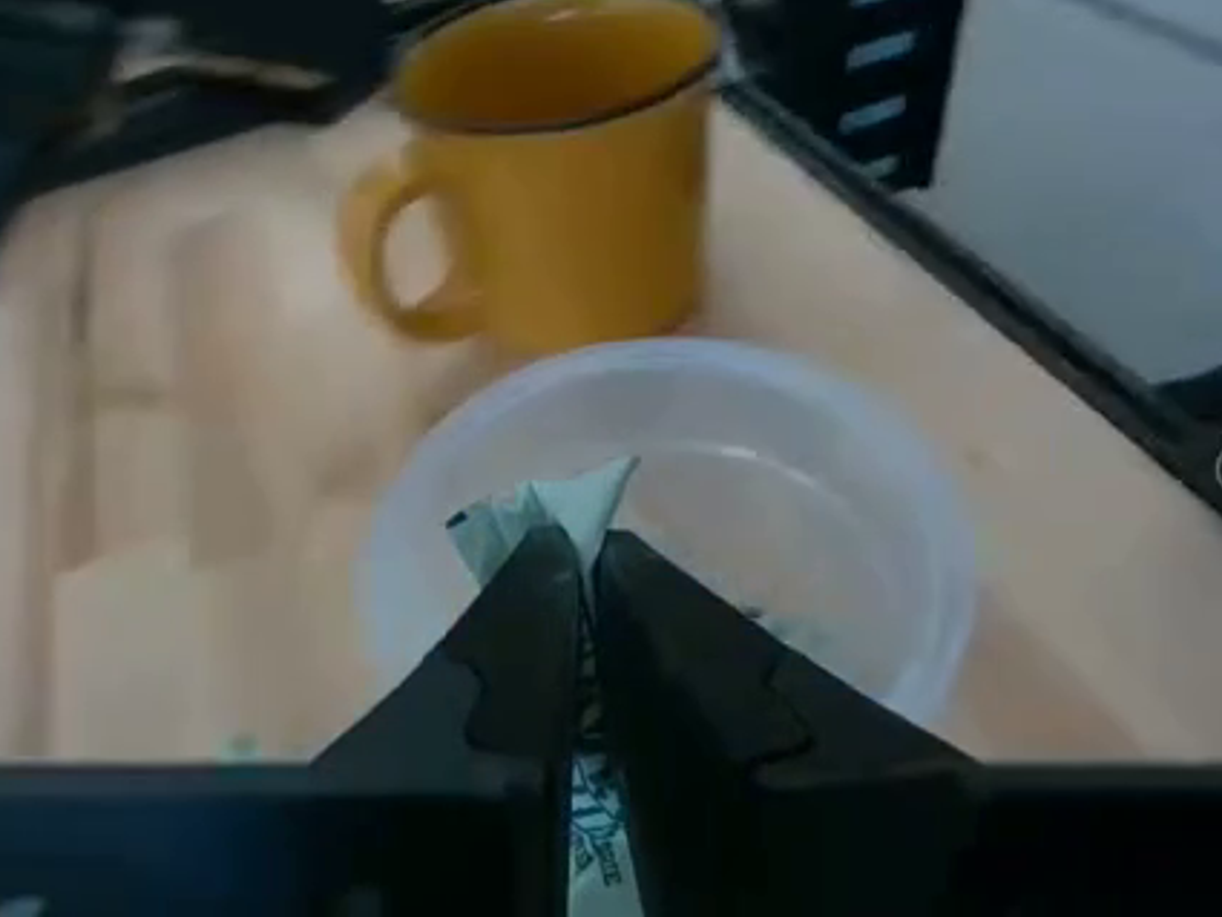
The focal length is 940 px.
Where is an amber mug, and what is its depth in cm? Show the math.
Location: (553, 84)
Edge pixels: (400, 154), (706, 176)
Size in pixels = √((706 - 400)² + (176 - 154)²) = 307 px
Physical size ≈ 10.0 cm
Depth = focal length · physical size / size in pixels = 940 · 10.0 / 307 = 30.6 cm
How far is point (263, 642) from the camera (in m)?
0.267
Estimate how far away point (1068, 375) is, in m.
0.287
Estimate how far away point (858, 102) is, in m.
0.604
